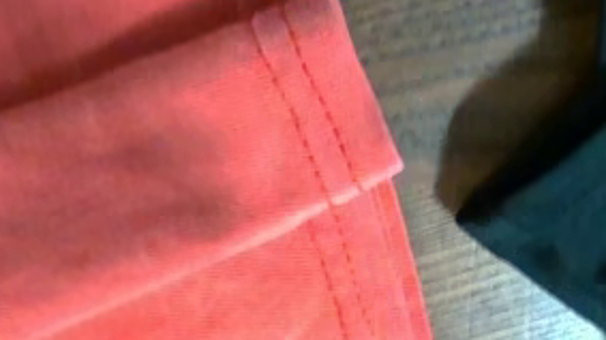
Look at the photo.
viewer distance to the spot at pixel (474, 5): 13.6 centimetres
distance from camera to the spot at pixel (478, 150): 14.3 centimetres
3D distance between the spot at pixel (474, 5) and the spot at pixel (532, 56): 1.5 centimetres
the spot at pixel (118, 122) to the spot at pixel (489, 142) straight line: 7.5 centimetres
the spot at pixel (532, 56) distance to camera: 13.8 centimetres
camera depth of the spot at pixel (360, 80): 13.6 centimetres
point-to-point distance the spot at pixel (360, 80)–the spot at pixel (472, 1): 2.6 centimetres
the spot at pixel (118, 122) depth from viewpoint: 14.0 centimetres
